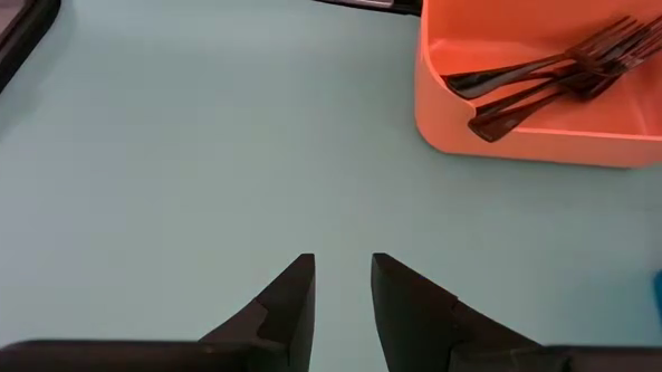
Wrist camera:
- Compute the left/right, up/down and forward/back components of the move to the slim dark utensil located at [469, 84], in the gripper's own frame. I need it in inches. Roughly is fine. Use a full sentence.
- The hand-frame displacement from the fingertips to the slim dark utensil located at [469, 84] is 4 in to the right, 2 in up and 6 in forward.
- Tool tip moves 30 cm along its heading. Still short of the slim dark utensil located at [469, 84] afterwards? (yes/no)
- no
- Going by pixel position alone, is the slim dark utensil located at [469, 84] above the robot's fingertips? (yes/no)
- Yes.
